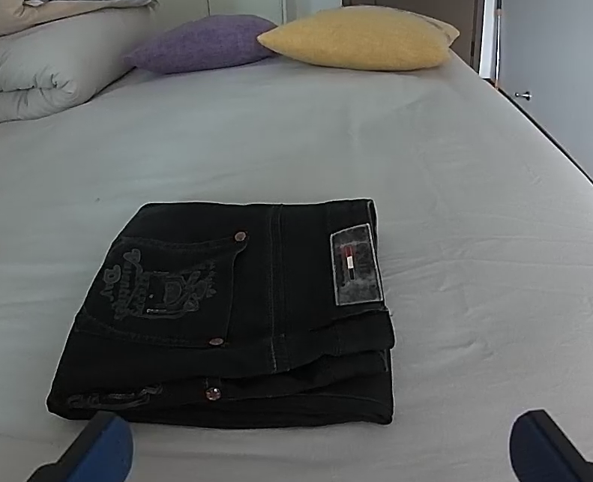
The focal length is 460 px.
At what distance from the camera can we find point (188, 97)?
3.072 feet

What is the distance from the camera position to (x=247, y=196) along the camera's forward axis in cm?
54.2

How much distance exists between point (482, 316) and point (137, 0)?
1.40m

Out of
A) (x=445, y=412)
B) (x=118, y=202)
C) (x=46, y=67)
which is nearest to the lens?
(x=445, y=412)

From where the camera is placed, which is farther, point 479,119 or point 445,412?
point 479,119

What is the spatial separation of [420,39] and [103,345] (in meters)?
0.93

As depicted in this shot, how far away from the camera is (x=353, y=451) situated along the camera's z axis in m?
0.25

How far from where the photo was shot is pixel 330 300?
32.6 centimetres

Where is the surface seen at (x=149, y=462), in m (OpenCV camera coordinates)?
(-0.092, 0.135, 0.251)

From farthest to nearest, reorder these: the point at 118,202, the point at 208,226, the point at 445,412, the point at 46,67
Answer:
the point at 46,67
the point at 118,202
the point at 208,226
the point at 445,412

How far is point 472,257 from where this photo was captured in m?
0.40

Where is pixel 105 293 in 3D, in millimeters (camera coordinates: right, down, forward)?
(-152, 40, 343)

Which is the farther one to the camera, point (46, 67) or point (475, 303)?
point (46, 67)

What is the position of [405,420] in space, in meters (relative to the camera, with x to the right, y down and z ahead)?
(0.068, 0.111, 0.266)

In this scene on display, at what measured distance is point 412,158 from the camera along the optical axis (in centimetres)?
58.3

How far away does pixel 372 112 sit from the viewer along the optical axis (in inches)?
29.57

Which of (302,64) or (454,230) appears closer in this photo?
(454,230)

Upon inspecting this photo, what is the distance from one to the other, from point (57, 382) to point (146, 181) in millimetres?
378

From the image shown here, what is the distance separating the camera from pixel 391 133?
2.177 feet

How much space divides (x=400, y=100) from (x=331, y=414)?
2.162 feet

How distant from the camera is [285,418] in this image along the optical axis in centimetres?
27.0

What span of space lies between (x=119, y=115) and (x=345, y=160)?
554 millimetres

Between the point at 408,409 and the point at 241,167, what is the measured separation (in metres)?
0.42
